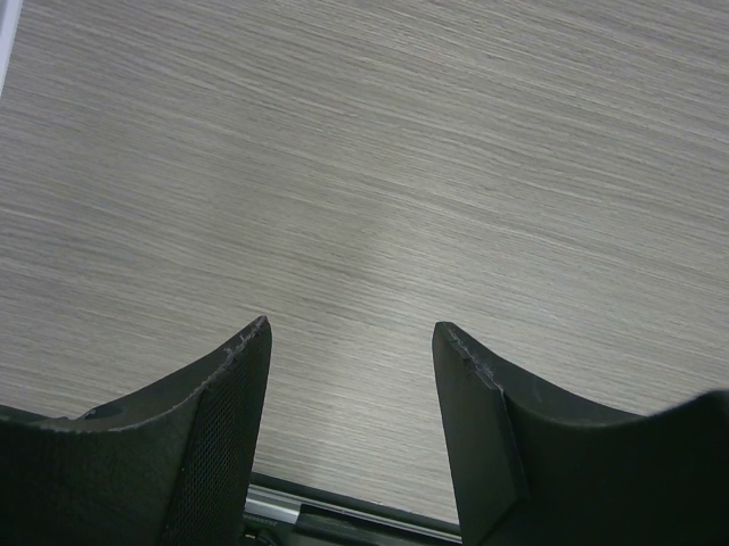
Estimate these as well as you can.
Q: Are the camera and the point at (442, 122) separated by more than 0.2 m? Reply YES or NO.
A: YES
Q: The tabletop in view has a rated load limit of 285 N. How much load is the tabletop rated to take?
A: The tabletop is rated to take 285 N.
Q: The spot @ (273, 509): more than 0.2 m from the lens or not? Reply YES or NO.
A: YES
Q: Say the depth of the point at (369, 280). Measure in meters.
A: roughly 0.32 m
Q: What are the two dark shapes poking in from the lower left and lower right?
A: They are the fingers of a gripper.
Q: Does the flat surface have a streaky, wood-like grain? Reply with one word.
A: Yes
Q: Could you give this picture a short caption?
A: An open gripper hovers over a mostly bare, grey-brown tabletop.
